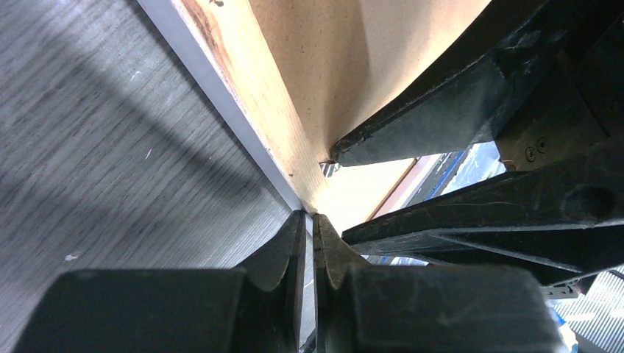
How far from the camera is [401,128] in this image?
129mm

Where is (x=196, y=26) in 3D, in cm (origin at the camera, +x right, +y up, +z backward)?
(-2.3, 3.1, -6.4)

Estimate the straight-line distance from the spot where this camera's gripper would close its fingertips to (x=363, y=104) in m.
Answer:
0.06

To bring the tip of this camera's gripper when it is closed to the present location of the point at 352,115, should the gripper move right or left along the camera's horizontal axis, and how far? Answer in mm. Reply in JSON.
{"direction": "right", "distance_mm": 21}

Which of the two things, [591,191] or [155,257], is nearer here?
[591,191]

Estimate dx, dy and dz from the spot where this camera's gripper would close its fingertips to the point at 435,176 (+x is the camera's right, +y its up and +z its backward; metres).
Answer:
(0.154, 0.021, -0.239)

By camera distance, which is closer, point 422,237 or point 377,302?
point 377,302

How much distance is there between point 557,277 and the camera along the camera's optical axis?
11.2 centimetres

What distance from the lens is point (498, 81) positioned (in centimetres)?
11.0

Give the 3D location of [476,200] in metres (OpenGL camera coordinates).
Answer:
(0.048, -0.006, -0.092)

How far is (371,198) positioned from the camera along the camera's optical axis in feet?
0.72

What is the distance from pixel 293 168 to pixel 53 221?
7.0cm

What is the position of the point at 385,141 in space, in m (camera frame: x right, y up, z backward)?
(0.032, 0.016, -0.136)

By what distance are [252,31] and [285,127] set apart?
0.03 m

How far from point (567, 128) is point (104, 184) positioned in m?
0.15

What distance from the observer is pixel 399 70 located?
0.538 feet

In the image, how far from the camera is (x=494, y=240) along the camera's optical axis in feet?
0.34

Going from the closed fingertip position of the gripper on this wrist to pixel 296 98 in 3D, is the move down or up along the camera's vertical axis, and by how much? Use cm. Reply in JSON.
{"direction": "up", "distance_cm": 4.6}

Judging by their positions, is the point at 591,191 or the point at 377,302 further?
the point at 591,191

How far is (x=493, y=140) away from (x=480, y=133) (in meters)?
0.01

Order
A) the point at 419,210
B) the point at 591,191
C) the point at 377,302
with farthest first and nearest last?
the point at 419,210, the point at 591,191, the point at 377,302

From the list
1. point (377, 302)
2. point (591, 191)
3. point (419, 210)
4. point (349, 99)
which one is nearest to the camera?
point (377, 302)

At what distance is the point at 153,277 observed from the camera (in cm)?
3.3

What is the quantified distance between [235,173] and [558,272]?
12.3 centimetres

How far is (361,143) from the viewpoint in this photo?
0.13 metres

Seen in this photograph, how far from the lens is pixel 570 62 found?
0.337 feet
